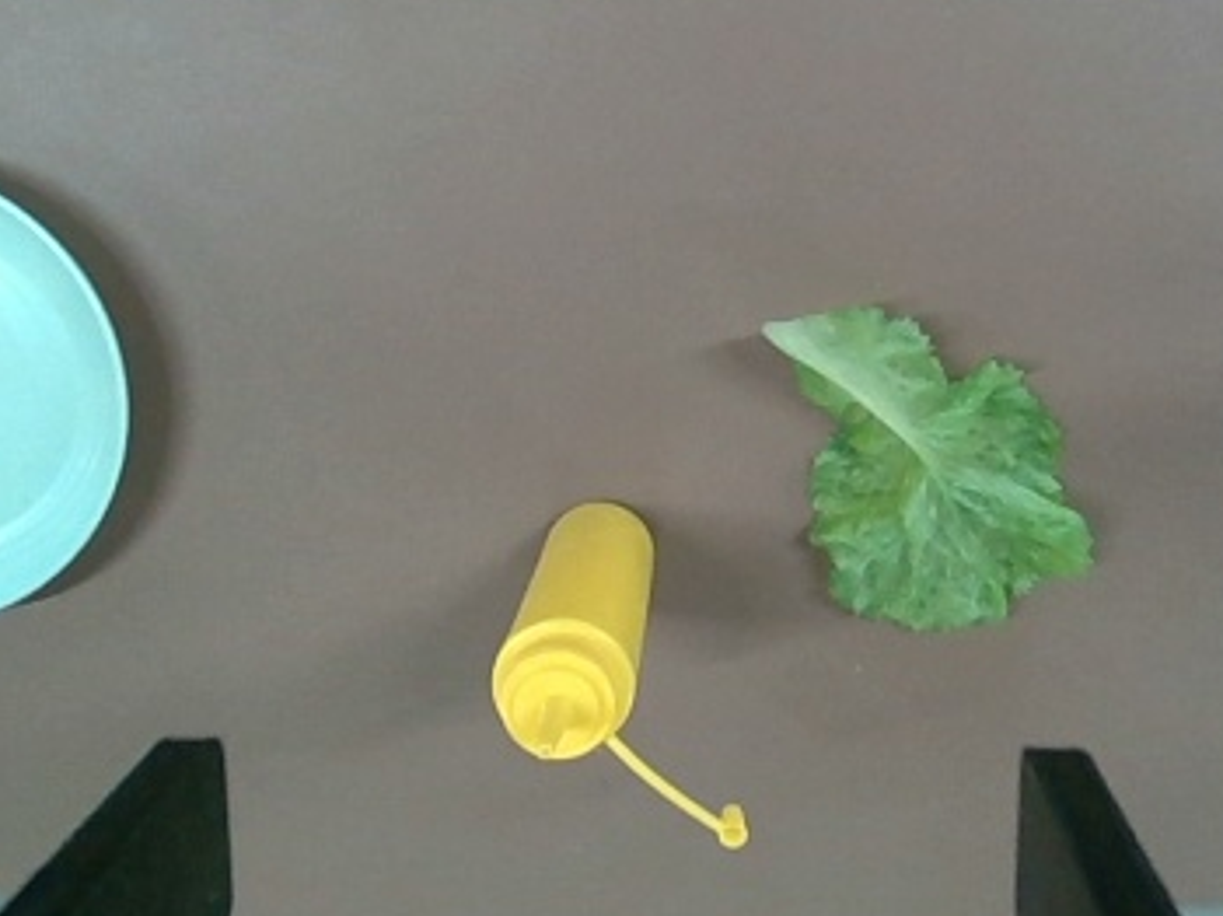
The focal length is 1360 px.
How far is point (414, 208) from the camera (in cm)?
56.3
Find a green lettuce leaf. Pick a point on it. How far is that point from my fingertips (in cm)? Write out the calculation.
Where the fingertips would meet: at (636, 782), depth ≈ 16.4 cm
Green lettuce leaf: at (938, 501), depth ≈ 56.4 cm
Forward = object depth − fingertip depth = 56.4 − 16.4 = 40.0 cm
Right of the fingertips ≈ 10.0 cm
Down from the fingertips ≈ 2.9 cm
Distance = √(forward² + right² + down²) = √(40.0² + 10.0² + 2.9²) = 41.3 cm
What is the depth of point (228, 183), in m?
0.561
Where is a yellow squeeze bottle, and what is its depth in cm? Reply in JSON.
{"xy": [564, 676], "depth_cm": 43.9}
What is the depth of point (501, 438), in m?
0.579
